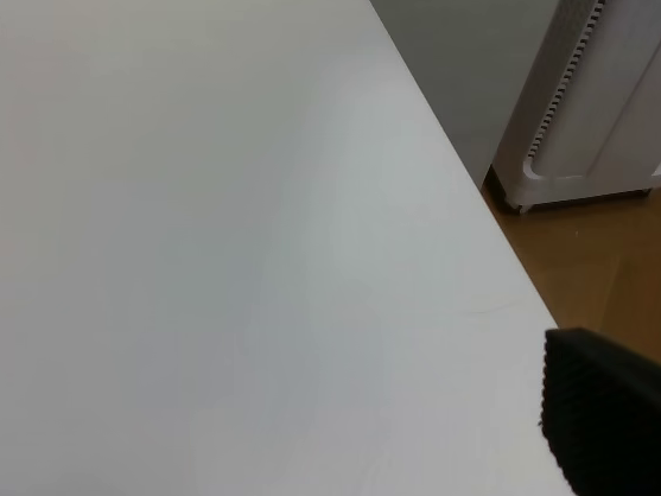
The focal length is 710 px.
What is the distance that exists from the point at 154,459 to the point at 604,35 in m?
0.992

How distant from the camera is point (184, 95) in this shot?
0.495 meters

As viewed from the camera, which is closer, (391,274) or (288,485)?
(288,485)

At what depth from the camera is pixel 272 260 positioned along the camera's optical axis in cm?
41.4

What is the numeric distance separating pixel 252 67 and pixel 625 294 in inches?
42.56

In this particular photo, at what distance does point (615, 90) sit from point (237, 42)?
2.831 feet

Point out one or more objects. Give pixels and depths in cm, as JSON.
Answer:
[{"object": "white appliance", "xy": [605, 84], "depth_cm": 118.1}]

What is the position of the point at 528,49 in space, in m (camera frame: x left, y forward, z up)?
(-0.234, 0.856, 0.235)

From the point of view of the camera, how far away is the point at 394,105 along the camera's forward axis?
504 millimetres

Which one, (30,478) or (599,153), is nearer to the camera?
(30,478)

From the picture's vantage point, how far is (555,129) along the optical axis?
1.259 meters

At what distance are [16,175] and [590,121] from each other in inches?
41.29

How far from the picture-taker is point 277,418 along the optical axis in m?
0.355

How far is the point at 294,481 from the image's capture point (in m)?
0.337

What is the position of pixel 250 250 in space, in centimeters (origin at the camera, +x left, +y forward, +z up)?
(4.7, 41.7, -0.2)

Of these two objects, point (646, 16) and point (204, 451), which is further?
point (646, 16)

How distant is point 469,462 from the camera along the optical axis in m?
0.349

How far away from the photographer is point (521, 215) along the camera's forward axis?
1482mm
